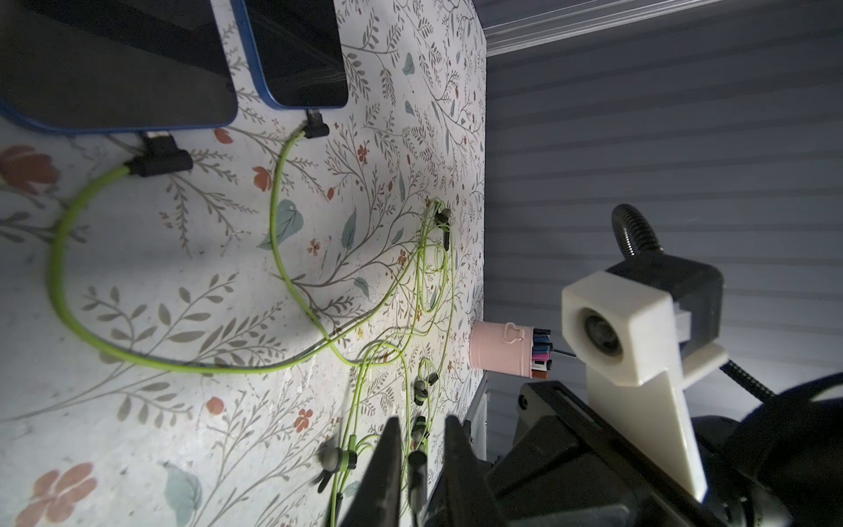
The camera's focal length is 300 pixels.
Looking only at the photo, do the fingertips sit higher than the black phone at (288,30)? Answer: no
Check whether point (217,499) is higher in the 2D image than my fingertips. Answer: no
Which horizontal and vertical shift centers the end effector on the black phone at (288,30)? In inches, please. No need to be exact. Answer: 3 inches to the left and 5 inches up
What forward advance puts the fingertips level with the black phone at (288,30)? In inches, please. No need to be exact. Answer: approximately 5 inches
